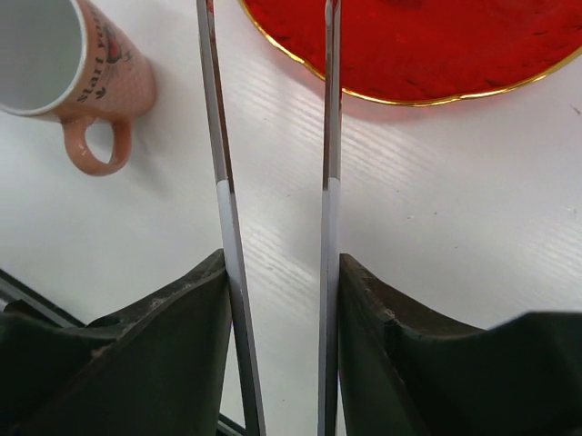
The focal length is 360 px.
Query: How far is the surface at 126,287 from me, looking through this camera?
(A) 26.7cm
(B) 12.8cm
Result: (A)
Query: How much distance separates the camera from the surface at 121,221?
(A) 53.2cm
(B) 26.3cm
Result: (B)
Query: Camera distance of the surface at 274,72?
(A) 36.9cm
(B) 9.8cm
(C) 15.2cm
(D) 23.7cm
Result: (D)
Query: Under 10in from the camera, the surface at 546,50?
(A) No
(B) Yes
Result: (B)
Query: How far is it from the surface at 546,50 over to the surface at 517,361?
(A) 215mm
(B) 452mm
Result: (A)
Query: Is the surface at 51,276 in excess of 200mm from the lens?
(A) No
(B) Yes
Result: (B)
